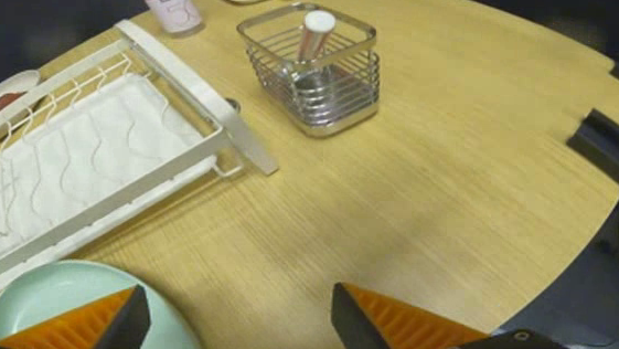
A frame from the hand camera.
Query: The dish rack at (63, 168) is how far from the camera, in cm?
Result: 31.9 centimetres
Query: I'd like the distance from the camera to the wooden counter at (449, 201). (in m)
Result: 0.257 metres
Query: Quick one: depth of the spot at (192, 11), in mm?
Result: 446 millimetres
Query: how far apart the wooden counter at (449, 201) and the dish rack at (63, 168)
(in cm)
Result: 37.0 centimetres
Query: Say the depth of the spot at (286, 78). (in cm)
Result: 27.2 centimetres
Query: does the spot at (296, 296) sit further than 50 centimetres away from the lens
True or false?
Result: false
